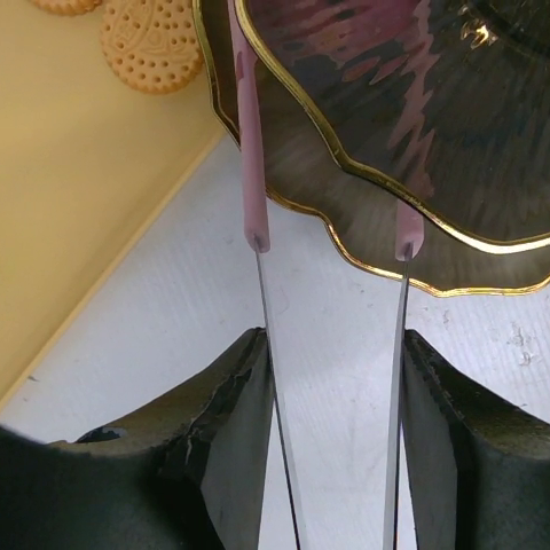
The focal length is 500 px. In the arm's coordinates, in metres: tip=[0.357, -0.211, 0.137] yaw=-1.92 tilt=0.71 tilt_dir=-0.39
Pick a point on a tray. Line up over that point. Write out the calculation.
Tray: at (73, 151)
Spot straight below the gripper: (332, 279)
Gap right in the picture ~ -0.128 m
Gap up in the picture ~ 0.065 m
Picture right, in the arm's axes = (cos(yaw), sin(yaw)) = (cos(-1.92), sin(-1.92)) = (-0.342, -0.940)
Picture up, in the arm's axes = (-sin(yaw), cos(yaw)) = (0.940, -0.342)
Move = gap right * picture right + gap up * picture up = -0.128 * (-0.342, -0.940) + 0.065 * (0.940, -0.342) = (0.105, 0.098) m
New position = tip + move = (0.357, -0.211) + (0.105, 0.098) = (0.462, -0.113) m
Length of the move = sqrt(0.105**2 + 0.098**2) = 0.144 m
Lined up before the move (within 0.02 m)? 0.144 >= 0.02, so no
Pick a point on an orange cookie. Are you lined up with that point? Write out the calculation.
Orange cookie: at (148, 37)
Spot straight below the gripper: (332, 279)
Gap right in the picture ~ -0.084 m
Gap up in the picture ~ 0.114 m
Picture right, in the arm's axes = (cos(yaw), sin(yaw)) = (cos(-1.92), sin(-1.92)) = (-0.342, -0.940)
Picture up, in the arm's axes = (-sin(yaw), cos(yaw)) = (0.940, -0.342)
Move = gap right * picture right + gap up * picture up = -0.084 * (-0.342, -0.940) + 0.114 * (0.940, -0.342) = (0.136, 0.040) m
New position = tip + move = (0.357, -0.211) + (0.136, 0.040) = (0.493, -0.171) m
Length of the move = sqrt(0.136**2 + 0.040**2) = 0.142 m
Lined up (within 0.02 m)? 0.142 >= 0.02, so no
